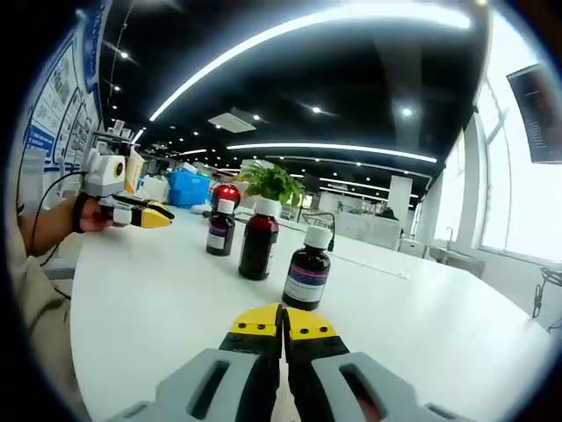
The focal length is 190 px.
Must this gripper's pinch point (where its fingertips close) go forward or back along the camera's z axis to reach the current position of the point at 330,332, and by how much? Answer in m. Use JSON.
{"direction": "back", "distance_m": 0.054}

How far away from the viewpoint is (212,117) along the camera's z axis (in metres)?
3.91

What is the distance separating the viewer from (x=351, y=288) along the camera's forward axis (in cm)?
29.8

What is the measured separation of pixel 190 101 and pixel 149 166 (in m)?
3.30

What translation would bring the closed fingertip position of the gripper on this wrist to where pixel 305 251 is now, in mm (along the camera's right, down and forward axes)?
(6, -16, 80)

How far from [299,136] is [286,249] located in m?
4.27

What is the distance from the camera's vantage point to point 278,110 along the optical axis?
10.946 feet

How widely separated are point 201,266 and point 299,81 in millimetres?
3115

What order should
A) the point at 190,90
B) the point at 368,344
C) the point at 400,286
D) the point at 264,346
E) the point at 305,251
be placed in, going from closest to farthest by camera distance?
the point at 264,346
the point at 368,344
the point at 305,251
the point at 400,286
the point at 190,90

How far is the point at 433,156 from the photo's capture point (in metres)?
3.04

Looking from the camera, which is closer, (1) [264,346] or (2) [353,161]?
(1) [264,346]

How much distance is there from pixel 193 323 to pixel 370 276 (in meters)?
0.38

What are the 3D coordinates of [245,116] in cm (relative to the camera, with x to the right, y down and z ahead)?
(-100.7, -229.6, 370.5)

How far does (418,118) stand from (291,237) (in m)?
3.20

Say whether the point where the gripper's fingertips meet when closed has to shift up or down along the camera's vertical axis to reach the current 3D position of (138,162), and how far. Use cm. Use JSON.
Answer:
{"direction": "up", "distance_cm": 28.7}

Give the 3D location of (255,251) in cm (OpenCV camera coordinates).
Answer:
(-4.8, 4.9, 25.3)

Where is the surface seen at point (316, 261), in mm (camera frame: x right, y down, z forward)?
(30, 49, 199)

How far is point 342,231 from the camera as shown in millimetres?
1293

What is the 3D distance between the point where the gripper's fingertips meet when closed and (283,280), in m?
0.17

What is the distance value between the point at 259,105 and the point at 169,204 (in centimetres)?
338.7

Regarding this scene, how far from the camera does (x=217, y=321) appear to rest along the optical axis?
14.3cm

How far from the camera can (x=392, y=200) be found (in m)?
4.68

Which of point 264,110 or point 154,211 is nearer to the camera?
point 154,211

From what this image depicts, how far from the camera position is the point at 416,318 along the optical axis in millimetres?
195

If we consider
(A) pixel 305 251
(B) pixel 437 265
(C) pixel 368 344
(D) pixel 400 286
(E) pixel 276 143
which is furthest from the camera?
(E) pixel 276 143

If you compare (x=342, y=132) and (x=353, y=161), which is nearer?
(x=342, y=132)

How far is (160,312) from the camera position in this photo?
0.12 m
